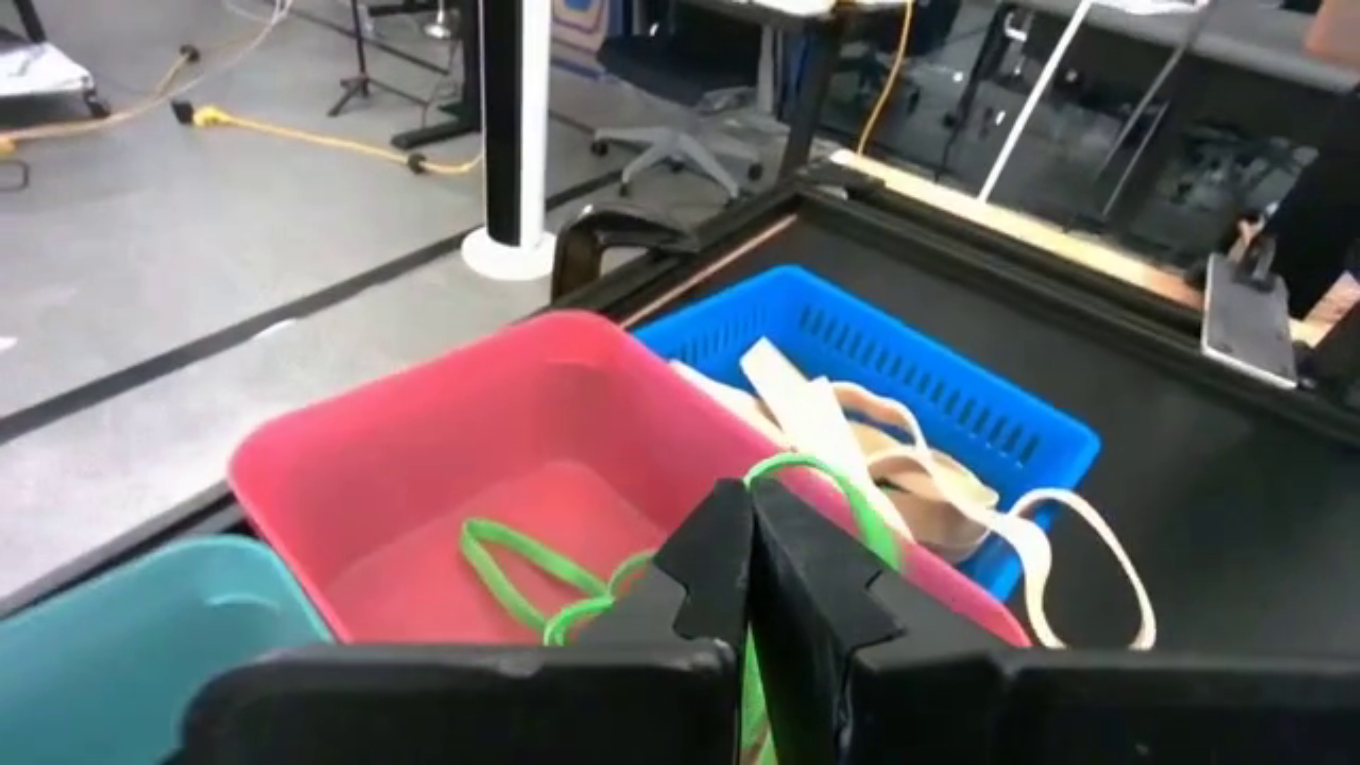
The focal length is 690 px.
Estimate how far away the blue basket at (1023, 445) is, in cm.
25.6
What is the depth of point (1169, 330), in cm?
44.3
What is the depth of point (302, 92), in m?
2.669
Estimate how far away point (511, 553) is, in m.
0.242
